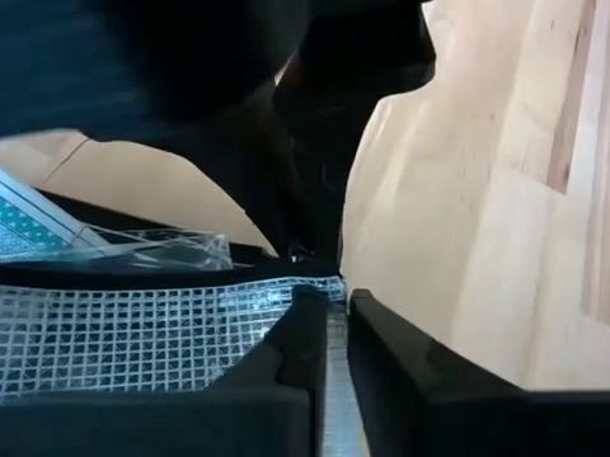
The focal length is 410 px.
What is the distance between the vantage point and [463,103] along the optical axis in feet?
0.731

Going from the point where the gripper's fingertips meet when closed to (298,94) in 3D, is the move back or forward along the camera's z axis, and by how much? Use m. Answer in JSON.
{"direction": "back", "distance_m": 0.026}

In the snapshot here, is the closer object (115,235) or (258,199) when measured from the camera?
(258,199)

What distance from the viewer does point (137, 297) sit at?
0.493 ft

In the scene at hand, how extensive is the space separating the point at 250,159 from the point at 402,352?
0.054 metres

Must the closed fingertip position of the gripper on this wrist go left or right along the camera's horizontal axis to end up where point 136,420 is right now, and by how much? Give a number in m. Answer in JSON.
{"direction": "left", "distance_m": 0.023}

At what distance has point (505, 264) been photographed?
196 millimetres

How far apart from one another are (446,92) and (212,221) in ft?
0.472

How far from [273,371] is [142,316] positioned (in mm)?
102

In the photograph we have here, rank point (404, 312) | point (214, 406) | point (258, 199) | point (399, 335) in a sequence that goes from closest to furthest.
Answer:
point (214, 406) → point (399, 335) → point (258, 199) → point (404, 312)

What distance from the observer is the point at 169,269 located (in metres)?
0.157

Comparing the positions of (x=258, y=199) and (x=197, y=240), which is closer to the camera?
(x=258, y=199)

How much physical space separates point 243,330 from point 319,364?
0.087 meters

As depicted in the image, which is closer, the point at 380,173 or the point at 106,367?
the point at 106,367

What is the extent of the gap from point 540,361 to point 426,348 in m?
0.145

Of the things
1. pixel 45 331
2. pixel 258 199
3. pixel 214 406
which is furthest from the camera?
pixel 45 331

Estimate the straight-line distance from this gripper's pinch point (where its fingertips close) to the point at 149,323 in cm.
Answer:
7.7

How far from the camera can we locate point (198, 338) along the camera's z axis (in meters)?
0.149

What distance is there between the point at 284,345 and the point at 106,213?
0.119m

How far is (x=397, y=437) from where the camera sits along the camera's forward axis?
0.213ft

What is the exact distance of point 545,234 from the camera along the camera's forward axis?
20.9 centimetres

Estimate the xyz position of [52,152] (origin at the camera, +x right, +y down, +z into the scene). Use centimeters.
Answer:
(-10.1, -3.0, 16.3)

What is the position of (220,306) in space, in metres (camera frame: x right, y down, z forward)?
(-0.031, 0.029, 0.152)

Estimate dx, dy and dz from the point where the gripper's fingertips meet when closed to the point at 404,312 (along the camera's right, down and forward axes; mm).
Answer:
(34, 16, 65)

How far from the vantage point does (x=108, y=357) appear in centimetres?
14.2

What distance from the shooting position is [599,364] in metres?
0.191

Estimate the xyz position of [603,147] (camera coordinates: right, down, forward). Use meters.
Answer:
(0.173, -0.047, 0.240)
